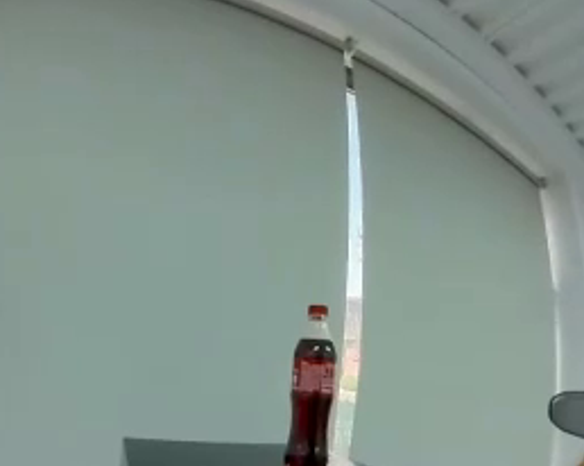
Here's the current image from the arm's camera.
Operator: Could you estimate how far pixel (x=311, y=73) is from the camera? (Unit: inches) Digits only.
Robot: 53.0
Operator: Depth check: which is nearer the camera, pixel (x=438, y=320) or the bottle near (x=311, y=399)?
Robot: bottle near (x=311, y=399)
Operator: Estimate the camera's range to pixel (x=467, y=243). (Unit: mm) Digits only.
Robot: 1543
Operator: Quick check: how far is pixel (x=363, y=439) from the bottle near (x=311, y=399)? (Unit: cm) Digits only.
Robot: 70.8
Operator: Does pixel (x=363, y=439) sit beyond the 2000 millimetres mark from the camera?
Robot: No
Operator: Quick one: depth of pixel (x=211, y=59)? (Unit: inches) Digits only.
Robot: 44.0
